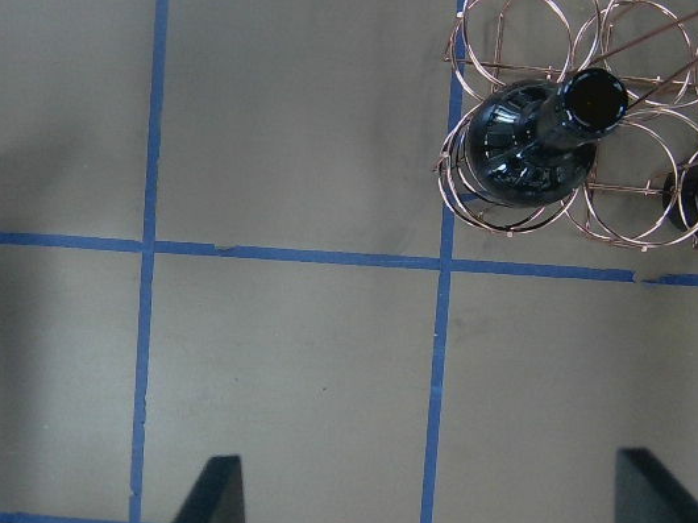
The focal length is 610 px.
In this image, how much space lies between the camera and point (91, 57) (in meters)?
0.50

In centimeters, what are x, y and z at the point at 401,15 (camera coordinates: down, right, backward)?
(-19.9, 4.2, -48.1)

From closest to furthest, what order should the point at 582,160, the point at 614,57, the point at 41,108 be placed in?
the point at 582,160
the point at 614,57
the point at 41,108

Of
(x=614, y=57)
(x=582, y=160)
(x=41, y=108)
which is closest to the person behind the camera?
(x=582, y=160)

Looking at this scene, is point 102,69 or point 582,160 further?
point 102,69

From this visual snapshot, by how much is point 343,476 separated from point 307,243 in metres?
0.20

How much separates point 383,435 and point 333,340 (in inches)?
3.53

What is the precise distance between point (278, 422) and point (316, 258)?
0.14 meters

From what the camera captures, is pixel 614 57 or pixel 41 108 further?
pixel 41 108

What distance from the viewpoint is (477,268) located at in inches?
19.46

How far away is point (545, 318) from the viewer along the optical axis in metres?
0.49

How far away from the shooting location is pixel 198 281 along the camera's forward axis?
0.51m

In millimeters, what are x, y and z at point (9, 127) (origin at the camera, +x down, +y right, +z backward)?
(-111, -278, -511)

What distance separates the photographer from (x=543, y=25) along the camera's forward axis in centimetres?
47.5

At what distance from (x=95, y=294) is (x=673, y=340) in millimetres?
478

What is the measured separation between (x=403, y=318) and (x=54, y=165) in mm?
313

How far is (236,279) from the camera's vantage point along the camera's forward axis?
50.9 centimetres

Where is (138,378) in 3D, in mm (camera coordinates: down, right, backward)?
(97, -174, -522)

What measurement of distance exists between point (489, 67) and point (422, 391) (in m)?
0.27

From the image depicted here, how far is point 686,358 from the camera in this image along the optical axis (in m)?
0.49

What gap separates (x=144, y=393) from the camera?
523 millimetres

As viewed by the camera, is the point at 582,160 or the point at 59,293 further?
the point at 59,293

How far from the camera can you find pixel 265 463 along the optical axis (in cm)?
52.1
